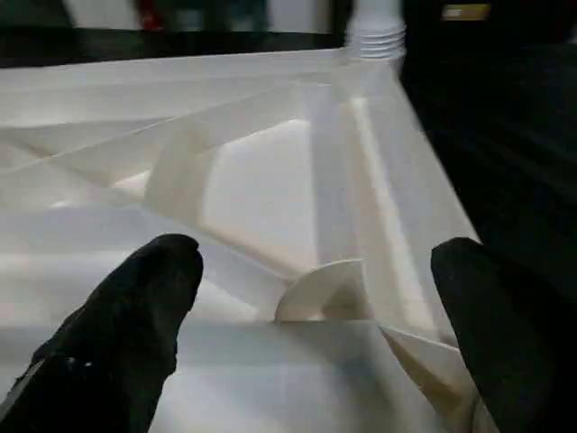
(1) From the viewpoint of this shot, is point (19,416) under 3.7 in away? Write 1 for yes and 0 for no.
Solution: 1
